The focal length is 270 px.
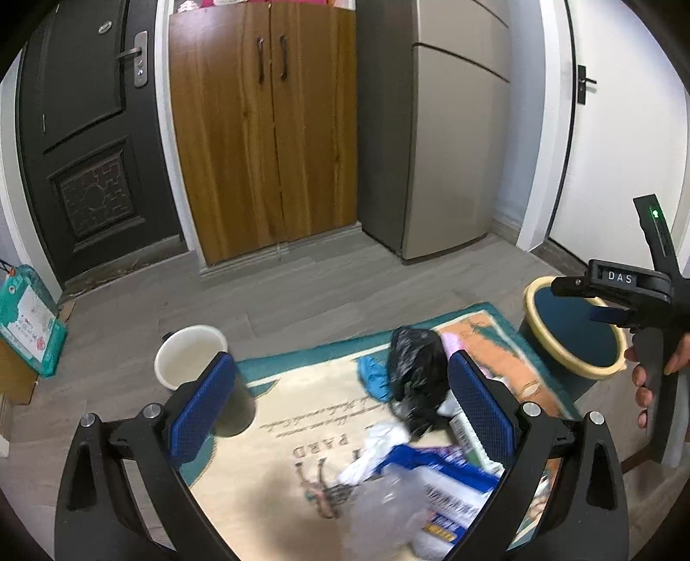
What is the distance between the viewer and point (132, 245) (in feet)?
3.38

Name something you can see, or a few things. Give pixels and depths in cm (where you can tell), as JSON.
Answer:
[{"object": "dark door", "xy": [86, 138]}, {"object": "wooden cupboard", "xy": [263, 130], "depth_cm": 66.4}, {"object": "grey fridge", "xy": [449, 147], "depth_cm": 72.8}, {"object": "black bag", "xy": [416, 371], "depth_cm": 24.8}, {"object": "rug", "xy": [302, 414], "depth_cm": 28.4}, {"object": "white cup", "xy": [192, 356], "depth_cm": 23.8}]

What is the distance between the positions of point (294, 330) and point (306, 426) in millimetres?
442

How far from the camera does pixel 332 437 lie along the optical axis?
0.861ft

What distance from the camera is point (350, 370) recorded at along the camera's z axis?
334 millimetres

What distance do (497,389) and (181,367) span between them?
27.1cm

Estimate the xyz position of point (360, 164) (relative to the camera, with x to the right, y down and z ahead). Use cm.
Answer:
(7.3, -45.3, 94.9)

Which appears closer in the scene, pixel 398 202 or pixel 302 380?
pixel 302 380

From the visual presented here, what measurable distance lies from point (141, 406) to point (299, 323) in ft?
1.65

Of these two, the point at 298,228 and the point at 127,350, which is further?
the point at 298,228

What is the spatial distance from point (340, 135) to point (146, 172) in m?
0.91

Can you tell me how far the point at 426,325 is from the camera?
390 millimetres

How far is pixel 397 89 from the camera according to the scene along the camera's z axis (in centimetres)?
63.0

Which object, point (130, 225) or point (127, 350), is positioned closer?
point (127, 350)

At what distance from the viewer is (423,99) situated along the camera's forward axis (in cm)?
59.5

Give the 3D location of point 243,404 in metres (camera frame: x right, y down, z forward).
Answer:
(-0.106, 0.133, 0.253)

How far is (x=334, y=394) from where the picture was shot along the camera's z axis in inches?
12.08

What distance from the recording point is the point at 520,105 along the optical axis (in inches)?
29.67
